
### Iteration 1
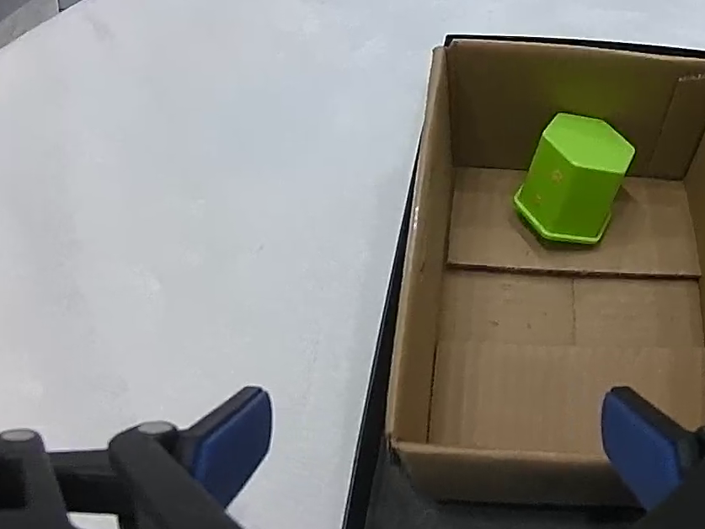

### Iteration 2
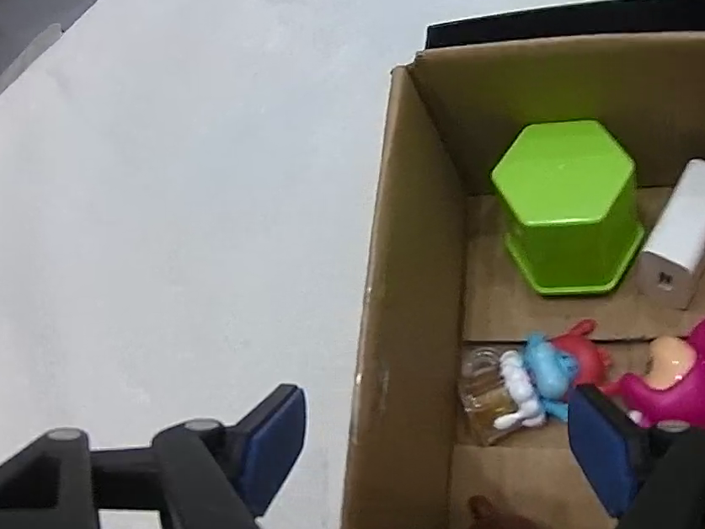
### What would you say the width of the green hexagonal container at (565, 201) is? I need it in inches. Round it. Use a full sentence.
The physical width of the green hexagonal container at (565, 201) comes out to 2 in.

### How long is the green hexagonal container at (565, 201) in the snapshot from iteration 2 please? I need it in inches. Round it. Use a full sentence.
The span of the green hexagonal container at (565, 201) in the snapshot from iteration 2 along its longest direction is 3 in.

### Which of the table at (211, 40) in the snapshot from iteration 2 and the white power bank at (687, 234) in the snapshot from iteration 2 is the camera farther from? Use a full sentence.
Looking at the table at (211, 40) in the snapshot from iteration 2 and the white power bank at (687, 234) in the snapshot from iteration 2, the one further back is the table.

